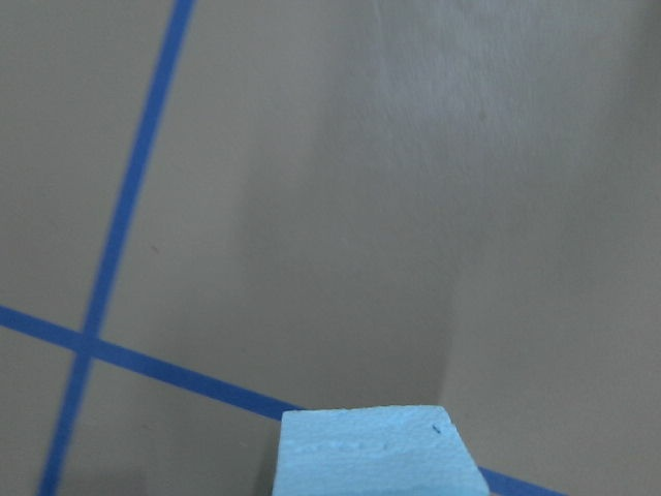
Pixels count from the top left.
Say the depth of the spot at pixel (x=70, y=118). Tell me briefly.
Depth: 9.5 in.
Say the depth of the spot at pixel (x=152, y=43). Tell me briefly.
Depth: 9.4 in.
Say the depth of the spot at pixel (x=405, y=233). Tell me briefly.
Depth: 9.2 in.
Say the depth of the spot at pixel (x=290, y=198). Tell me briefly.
Depth: 9.3 in.
